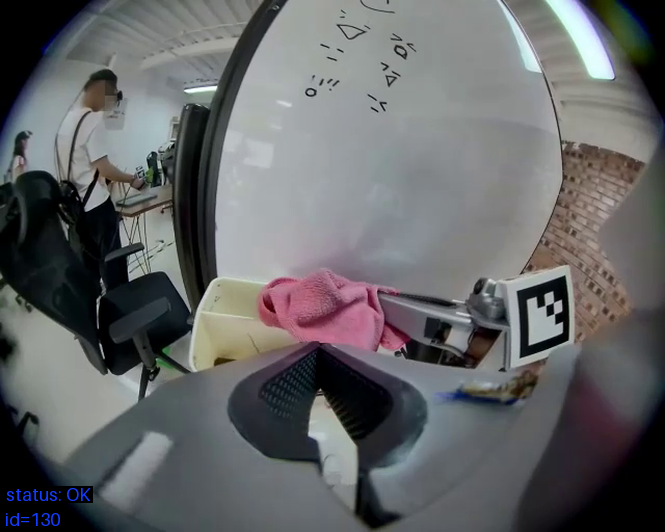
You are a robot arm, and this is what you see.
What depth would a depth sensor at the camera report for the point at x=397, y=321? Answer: 152 mm
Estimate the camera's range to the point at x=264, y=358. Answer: 77 mm
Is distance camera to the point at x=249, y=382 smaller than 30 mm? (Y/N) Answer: N
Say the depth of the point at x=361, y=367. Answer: 71 mm
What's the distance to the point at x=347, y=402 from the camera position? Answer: 75 mm
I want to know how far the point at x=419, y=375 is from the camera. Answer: 61 mm
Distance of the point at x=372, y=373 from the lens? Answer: 65 mm
